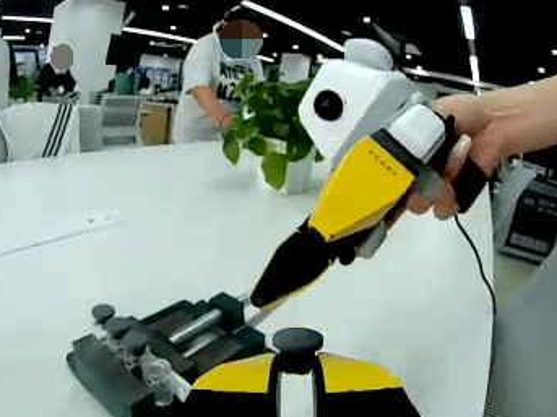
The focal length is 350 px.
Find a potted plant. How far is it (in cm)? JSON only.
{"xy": [267, 127], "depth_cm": 76.4}
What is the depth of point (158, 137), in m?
3.955
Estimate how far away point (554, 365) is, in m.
0.218
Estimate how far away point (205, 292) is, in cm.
38.7
